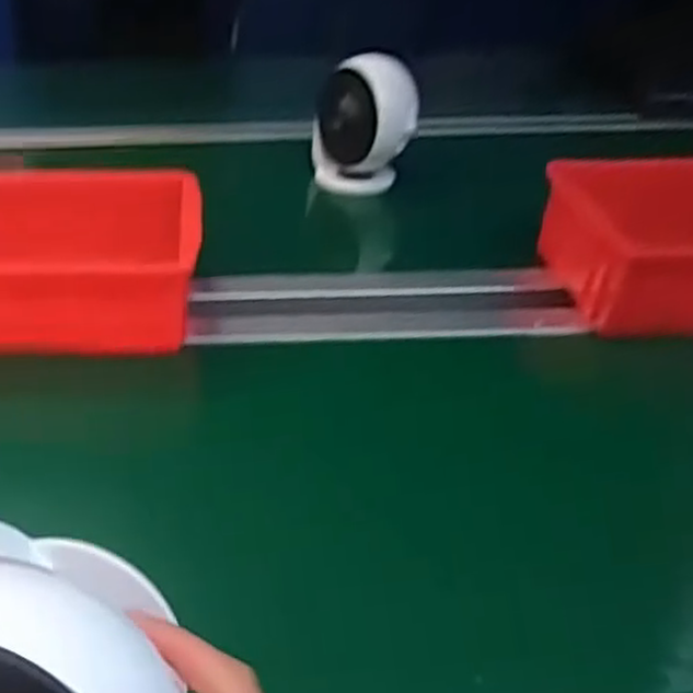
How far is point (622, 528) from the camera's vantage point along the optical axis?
45.69 inches

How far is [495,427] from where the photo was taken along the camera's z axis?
2.651 ft

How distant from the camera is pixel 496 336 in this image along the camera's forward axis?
790 mm

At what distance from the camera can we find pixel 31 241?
860mm

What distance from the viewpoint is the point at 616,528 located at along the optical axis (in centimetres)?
115.6

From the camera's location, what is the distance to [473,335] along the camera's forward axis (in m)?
0.801

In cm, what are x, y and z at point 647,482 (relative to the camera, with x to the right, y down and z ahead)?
(37.4, 18.8, 115.1)

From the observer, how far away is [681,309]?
3.735 feet

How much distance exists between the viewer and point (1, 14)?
2349mm

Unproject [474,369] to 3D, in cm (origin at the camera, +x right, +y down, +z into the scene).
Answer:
(10.9, 3.0, 80.6)

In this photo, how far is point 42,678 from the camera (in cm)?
16.5
